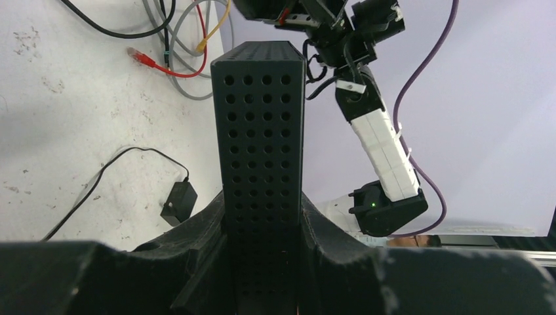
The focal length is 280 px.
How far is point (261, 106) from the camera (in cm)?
7.8
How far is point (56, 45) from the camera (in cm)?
32.8
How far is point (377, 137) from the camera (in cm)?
44.0
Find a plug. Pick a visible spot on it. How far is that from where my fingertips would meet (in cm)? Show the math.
Where the fingertips would meet: at (266, 193), depth ≈ 14.9 cm
Plug: at (182, 197), depth ≈ 51.4 cm
Forward = object depth - fingertip depth = 51.4 - 14.9 = 36.5 cm
Right of the fingertips ≈ -16.5 cm
Down from the fingertips ≈ 4.9 cm
Total distance = √(forward² + right² + down²) = √(36.5² + (-16.5)² + 4.9²) = 40.4 cm
